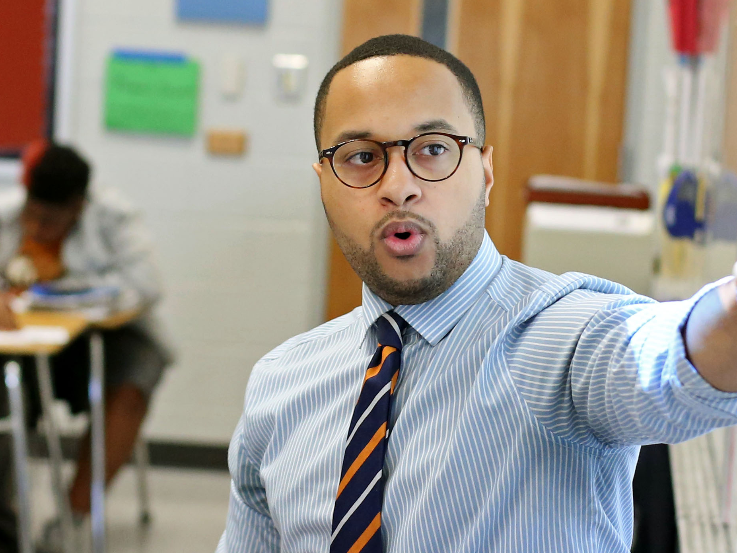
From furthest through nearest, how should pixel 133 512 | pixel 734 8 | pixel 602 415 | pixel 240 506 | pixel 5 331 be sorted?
pixel 133 512
pixel 5 331
pixel 734 8
pixel 240 506
pixel 602 415

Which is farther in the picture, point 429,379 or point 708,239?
point 708,239

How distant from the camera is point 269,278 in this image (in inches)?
213

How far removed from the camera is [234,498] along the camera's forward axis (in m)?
1.29

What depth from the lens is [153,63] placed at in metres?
5.35

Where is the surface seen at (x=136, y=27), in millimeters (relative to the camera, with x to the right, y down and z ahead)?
(-794, -850, 5363)

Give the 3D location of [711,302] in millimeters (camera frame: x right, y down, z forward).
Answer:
(191, 15, 903)

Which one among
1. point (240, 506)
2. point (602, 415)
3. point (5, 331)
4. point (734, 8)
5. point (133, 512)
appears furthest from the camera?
point (133, 512)

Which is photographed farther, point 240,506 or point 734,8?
point 734,8

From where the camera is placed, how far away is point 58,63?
211 inches

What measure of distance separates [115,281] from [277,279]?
96 centimetres

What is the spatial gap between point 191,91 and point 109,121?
303 millimetres

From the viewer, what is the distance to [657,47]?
519 centimetres

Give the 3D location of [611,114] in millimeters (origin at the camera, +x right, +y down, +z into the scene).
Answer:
(800, -534, 5374)

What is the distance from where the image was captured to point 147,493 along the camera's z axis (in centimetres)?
506

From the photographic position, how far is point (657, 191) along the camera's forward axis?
460 cm

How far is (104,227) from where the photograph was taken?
462 centimetres

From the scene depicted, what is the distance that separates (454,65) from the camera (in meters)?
1.19

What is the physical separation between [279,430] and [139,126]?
4221 mm

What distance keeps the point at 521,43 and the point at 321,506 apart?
14.2ft

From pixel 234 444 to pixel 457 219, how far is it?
29 centimetres

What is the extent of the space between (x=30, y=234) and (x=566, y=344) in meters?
3.65

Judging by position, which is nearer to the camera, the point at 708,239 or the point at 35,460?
the point at 708,239
